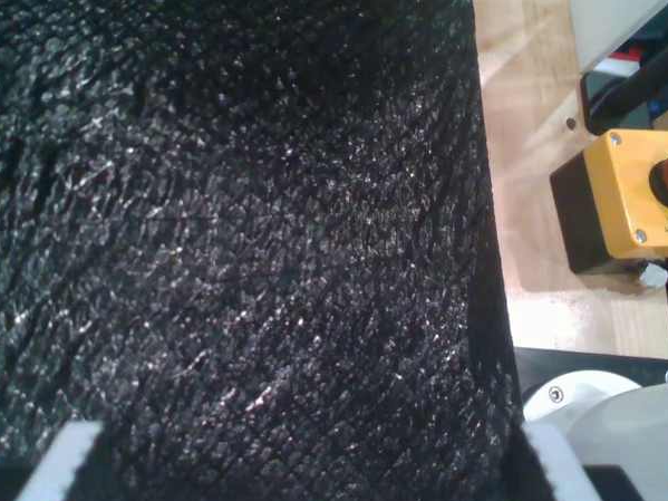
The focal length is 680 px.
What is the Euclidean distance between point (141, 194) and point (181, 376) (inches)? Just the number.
2.9
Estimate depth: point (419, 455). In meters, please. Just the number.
0.262
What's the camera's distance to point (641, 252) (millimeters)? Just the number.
374
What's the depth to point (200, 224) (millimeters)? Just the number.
269
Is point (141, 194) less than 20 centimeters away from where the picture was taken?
no
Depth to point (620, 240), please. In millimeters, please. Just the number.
373
